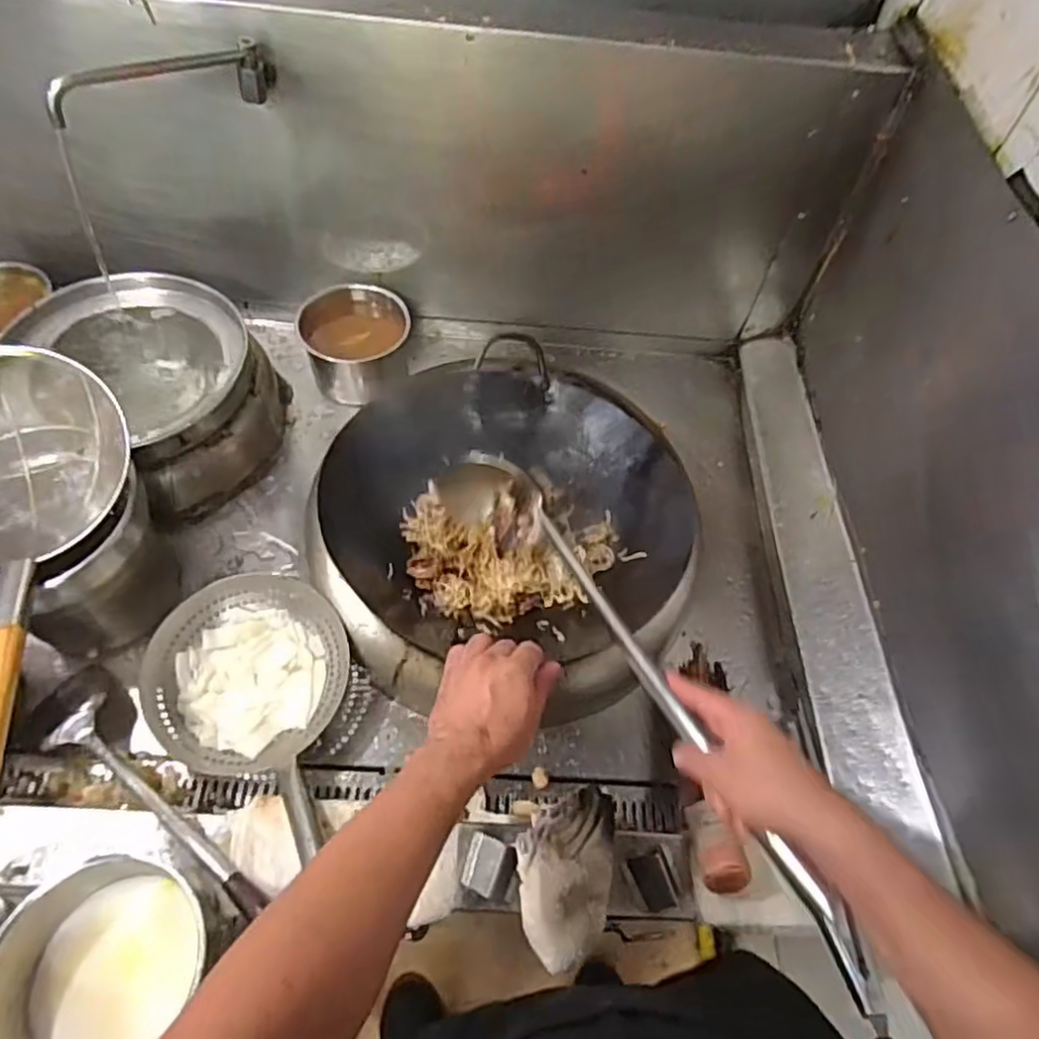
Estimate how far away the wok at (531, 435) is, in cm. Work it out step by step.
Edges: (315, 510), (697, 510)
Physical span: about 47.0 cm
Span in pixels = 697 - 315 = 382 px
Focal length: about 680 px
Distance = focal length * physical span / span in pixels = 680 * 47.0 / 382 = 83.7 cm
